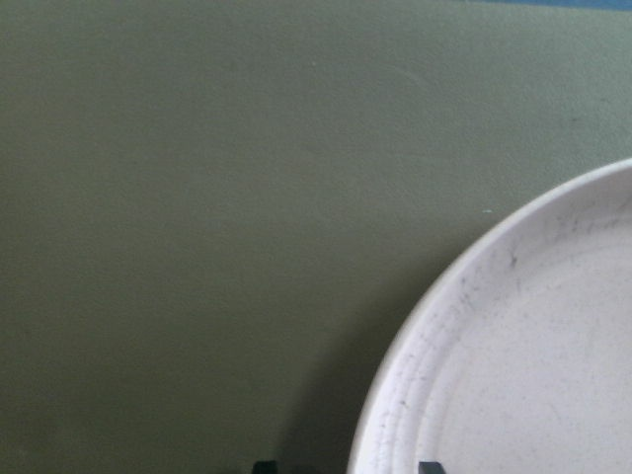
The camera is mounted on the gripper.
Operator: Roughly how far is point (153, 318) from point (326, 115) in the actual scene? No need to be exact.
Robot: Roughly 4 inches.
Operator: Roughly how far is point (329, 271) from point (603, 210) in the actual scene? No need to be exact.
Robot: Roughly 4 inches.
Operator: Roughly how far is point (367, 136) from point (237, 25) in the actual scene? No need to be exact.
Robot: Roughly 2 inches.
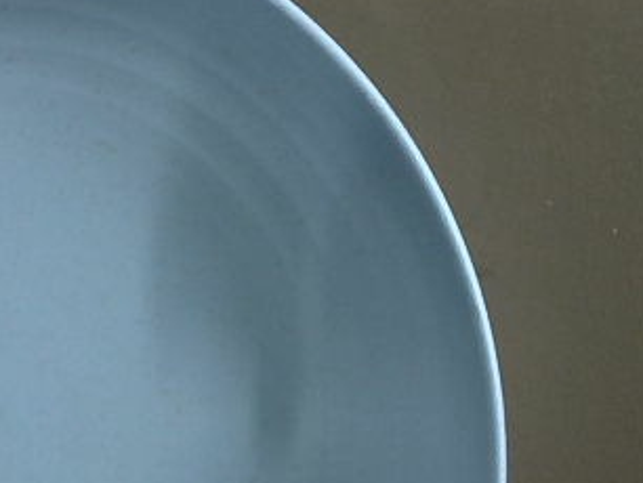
Operator: Roughly how far is point (169, 122) from point (425, 101) in the actual scene? No need to be exact.
Robot: Roughly 2 inches.
Operator: Roughly how far is point (164, 397) from point (492, 351) in the actual scene? No need to be exact.
Robot: Roughly 3 inches.
Operator: Roughly how far is point (408, 376) from point (286, 198) in the actual scene? No need to be exact.
Robot: Roughly 2 inches.
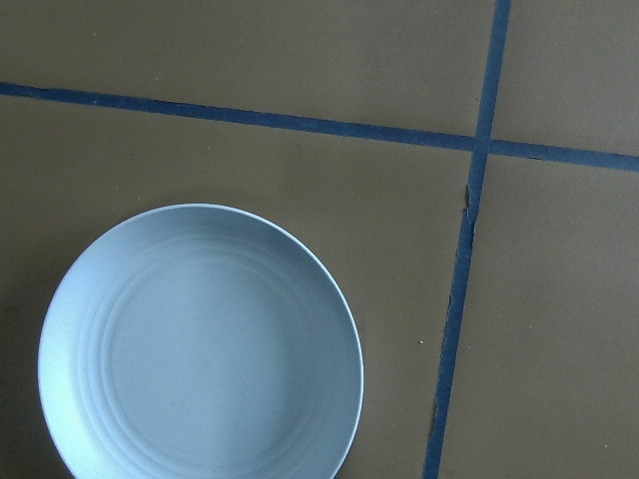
Operator: Roughly how far is point (612, 385) from point (534, 50) in the actual scene? No need to be exact.
Robot: Roughly 9 inches.
Operator: Roughly how far is point (72, 407) from point (483, 304) in the actual scene? No need to be exact.
Robot: Roughly 12 inches.
Operator: Roughly how far is point (118, 261) from point (495, 368) in the actual scene? No need to be exact.
Robot: Roughly 11 inches.
